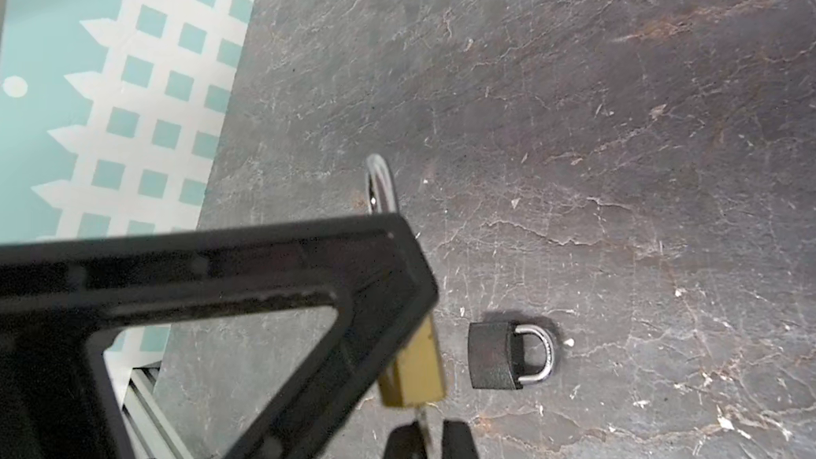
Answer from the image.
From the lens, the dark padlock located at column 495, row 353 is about 27.2cm away.
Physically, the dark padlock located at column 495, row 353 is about 4.5cm in length.
